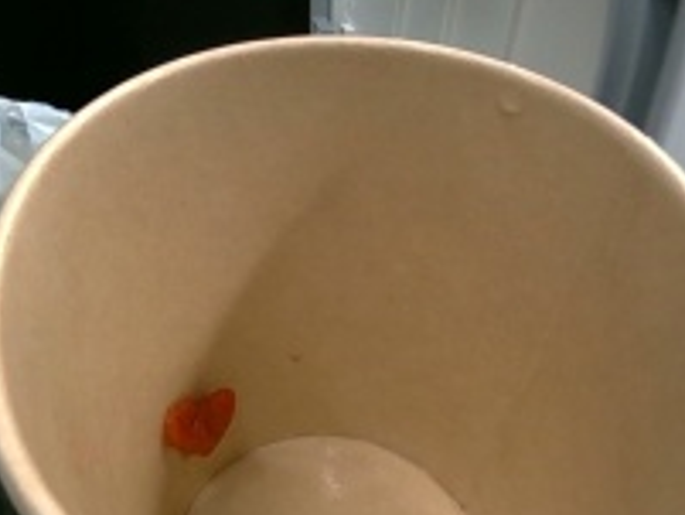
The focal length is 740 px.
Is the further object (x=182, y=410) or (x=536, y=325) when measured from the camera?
(x=182, y=410)

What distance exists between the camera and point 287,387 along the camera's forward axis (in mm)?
153

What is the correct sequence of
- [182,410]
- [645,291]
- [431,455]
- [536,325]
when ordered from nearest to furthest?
[645,291], [536,325], [182,410], [431,455]

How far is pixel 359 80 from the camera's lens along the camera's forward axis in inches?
3.92

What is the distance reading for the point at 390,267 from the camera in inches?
4.99

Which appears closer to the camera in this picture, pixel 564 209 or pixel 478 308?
pixel 564 209

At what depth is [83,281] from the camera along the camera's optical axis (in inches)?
3.36

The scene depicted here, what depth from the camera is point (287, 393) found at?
0.155m

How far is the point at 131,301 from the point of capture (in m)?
0.097

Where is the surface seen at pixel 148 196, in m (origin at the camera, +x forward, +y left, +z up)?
(0.093, 0.025, 0.008)

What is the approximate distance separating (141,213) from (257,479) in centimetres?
7.9

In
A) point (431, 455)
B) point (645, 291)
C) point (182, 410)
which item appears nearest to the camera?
point (645, 291)

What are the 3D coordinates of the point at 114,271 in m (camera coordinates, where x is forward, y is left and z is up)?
(0.091, 0.029, -0.002)

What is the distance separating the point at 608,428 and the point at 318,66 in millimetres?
57

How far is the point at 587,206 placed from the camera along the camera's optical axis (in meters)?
0.095

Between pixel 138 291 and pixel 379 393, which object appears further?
pixel 379 393

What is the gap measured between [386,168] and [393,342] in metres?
0.040

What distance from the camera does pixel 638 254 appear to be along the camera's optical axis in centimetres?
9.0

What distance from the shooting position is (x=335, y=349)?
14.5cm

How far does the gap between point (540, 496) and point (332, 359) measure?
0.049 meters

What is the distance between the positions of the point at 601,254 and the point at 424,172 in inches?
1.09

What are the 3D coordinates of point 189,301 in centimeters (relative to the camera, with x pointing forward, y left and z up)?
(11.6, 2.4, -0.7)

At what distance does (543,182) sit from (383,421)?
0.074 meters
